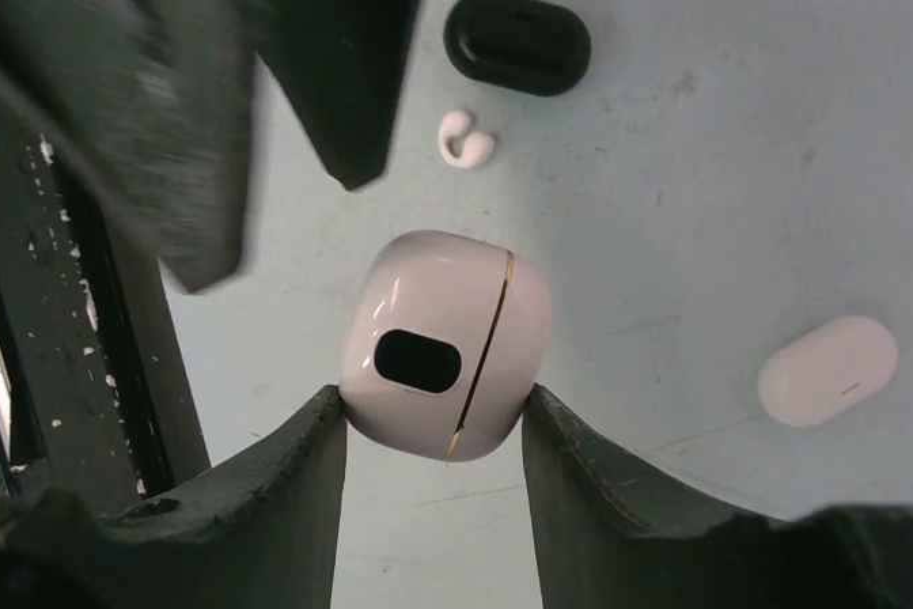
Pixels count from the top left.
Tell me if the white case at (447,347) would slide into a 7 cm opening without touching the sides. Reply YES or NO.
YES
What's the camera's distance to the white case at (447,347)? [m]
0.124 m
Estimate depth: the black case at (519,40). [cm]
25.3 cm
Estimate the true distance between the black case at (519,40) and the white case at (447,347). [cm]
18.6 cm
